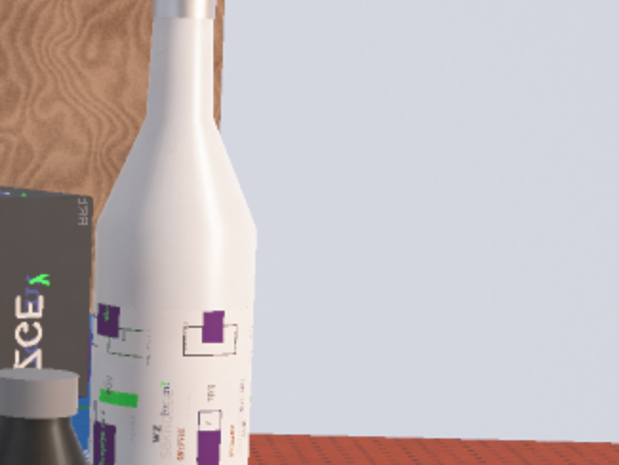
Who is nearer to the camera, the point at x=162, y=155 or the point at x=73, y=347?
Of the point at x=162, y=155 and the point at x=73, y=347, the camera is closer to the point at x=73, y=347.
Report the point-to-point distance between the point at x=174, y=382 and the point at x=39, y=321.
The 3D distance between the point at x=174, y=382 and the point at x=39, y=321 comes to 17.1 cm.
Please tell me whether the point at x=174, y=382 or the point at x=39, y=321 is farther from the camera.
Comparing the point at x=174, y=382 with the point at x=39, y=321, the object at greater depth is the point at x=174, y=382.
Checking: how far is the point at x=185, y=193 from my camera right now?
The point at x=185, y=193 has a depth from the camera of 114.7 cm.
Estimate the distance from the camera to the point at x=210, y=88.
Measured from the camera, the point at x=210, y=88 is 116.7 cm away.
